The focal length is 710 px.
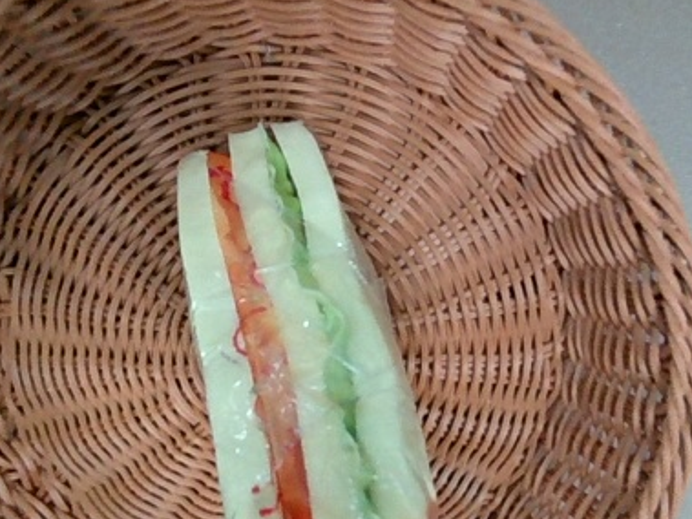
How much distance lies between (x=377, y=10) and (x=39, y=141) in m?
0.129

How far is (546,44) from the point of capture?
0.200 metres

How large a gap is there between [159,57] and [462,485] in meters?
0.193

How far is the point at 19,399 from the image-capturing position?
0.280 metres

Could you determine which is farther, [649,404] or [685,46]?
[685,46]

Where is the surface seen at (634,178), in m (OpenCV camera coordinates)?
(0.085, -0.024, 0.202)

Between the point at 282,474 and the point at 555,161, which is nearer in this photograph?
the point at 282,474

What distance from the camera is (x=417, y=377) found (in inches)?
10.34

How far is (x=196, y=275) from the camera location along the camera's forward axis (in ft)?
0.685

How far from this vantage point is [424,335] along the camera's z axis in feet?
0.853

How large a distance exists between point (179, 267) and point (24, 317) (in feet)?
0.202

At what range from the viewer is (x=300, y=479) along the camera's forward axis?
0.622 feet

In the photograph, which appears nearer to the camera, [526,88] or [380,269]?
[526,88]

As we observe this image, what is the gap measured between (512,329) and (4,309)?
0.189m

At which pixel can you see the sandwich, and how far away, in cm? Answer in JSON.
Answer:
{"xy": [298, 388], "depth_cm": 19.3}

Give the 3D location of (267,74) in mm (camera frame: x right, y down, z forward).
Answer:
(-27, -65, 248)

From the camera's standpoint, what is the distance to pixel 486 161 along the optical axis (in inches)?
9.82

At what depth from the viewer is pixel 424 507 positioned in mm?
204

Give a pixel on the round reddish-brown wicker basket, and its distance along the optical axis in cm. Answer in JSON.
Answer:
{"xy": [555, 223], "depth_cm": 24.7}
